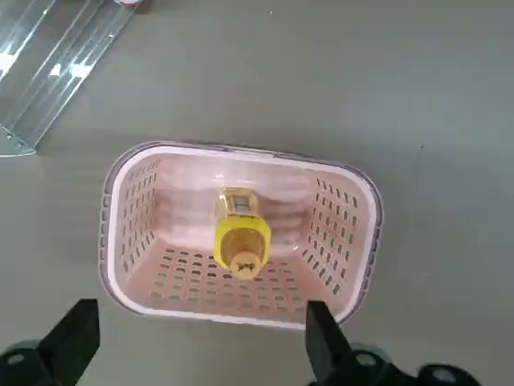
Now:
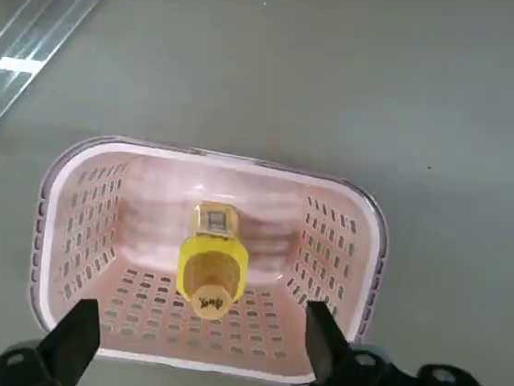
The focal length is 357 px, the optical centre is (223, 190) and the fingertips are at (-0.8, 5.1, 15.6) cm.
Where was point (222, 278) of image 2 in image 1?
[252, 247]
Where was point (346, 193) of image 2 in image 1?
[348, 175]
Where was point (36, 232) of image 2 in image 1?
[101, 220]
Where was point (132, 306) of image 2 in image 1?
[175, 278]
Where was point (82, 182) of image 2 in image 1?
[132, 179]
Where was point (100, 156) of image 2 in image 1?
[147, 158]
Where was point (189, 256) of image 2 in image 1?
[223, 232]
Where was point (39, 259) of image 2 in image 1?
[106, 242]
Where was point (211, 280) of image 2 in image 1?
[244, 249]
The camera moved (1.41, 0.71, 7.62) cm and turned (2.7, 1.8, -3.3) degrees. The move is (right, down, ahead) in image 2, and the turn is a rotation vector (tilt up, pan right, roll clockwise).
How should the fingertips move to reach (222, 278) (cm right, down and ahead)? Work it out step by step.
Same point in image 1: (252, 247)
Lens distortion: small
With the camera's turn undone = (252, 247) rotated by (-2.7, -1.8, 3.3) degrees = (237, 266)
Shift in x = 237 - 222 = 15 px
Pixels from centre = 237 - 223 = 14 px
Depth = (focal length · move right - pixels from centre · move ahead) / shift = (357 · 1.41 - 14 · 7.62) / 15 = (503.37 - 106.68) / 15 = 396.69 / 15 = 26.4 cm
Right of the camera = (x - centre x) · depth / focal length = (222 - 223) · 26.4 / 357 = -0.1 cm
Down from the camera = (y - centre y) · depth / focal length = (278 - 190) · 26.4 / 357 = 6.5 cm
Offset = (right, down, depth) - fingertips = (-0.1, 6.5, 26.4) - (-0.8, 5.1, 15.6) = (0.7, 1.4, 10.8) cm
Between the fingers? no
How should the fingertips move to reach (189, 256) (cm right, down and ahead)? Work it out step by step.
Same point in image 1: (223, 232)
Lens distortion: small
With the camera's turn undone = (223, 232) rotated by (-2.7, -1.8, 3.3) degrees = (209, 249)
Shift in x = 209 - 189 = 20 px
Pixels from centre = 209 - 223 = -14 px
Depth = (focal length · move right - pixels from centre · move ahead) / shift = (357 · 1.41 - (-14) · 7.62) / 20 = (503.37 - (-106.68)) / 20 = 610.05 / 20 = 30.5 cm
Right of the camera = (x - centre x) · depth / focal length = (189 - 223) · 30.5 / 357 = -2.9 cm
Down from the camera = (y - centre y) · depth / focal length = (256 - 190) · 30.5 / 357 = 5.6 cm
Offset = (right, down, depth) - fingertips = (-2.9, 5.6, 30.5) - (-0.8, 5.1, 15.6) = (-2.1, 0.5, 14.9) cm
Between the fingers? no
